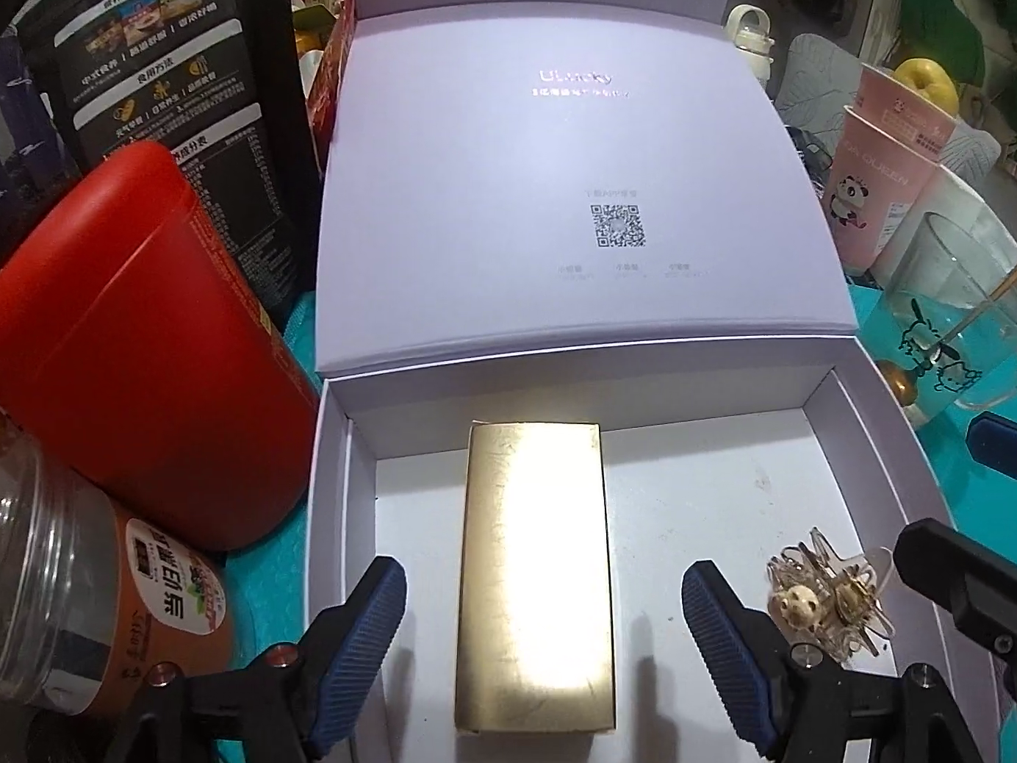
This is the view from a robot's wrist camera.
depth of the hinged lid 15 cm
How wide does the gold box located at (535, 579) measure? 4 cm
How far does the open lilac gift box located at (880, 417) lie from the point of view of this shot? 15 cm
